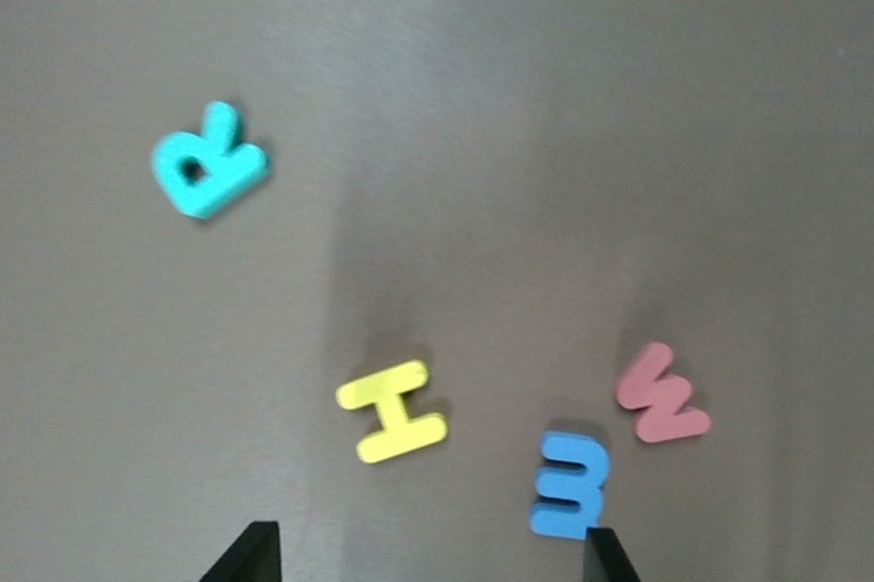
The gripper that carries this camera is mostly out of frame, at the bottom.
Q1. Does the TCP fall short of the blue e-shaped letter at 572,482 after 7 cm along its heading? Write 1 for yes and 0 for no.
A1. 0

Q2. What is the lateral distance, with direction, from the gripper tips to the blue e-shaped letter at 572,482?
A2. Maybe 4.7 cm to the right.

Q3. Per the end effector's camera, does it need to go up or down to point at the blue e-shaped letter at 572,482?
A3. Direction: up.

